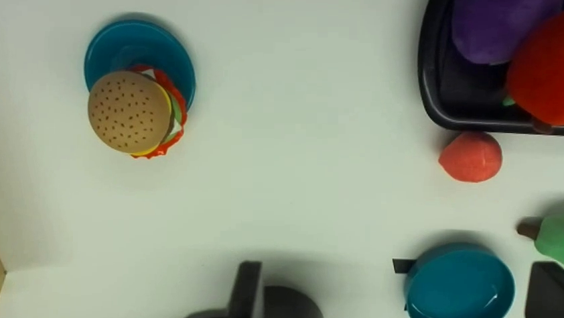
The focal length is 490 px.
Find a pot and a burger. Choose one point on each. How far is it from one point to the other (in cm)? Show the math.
Pot: pixel (295, 302), depth ≈ 51.4 cm
Burger: pixel (131, 113), depth ≈ 40.7 cm
Offset across the image ≈ 22.1 cm
Depth offset = 51.4 - 40.7 = 10.7 cm
Total distance = √(offset across the image² + depth offset²) = √(22.1² + 10.7²) = 24.6 cm
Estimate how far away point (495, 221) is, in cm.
51.5
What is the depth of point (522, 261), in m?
0.537
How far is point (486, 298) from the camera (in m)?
0.551
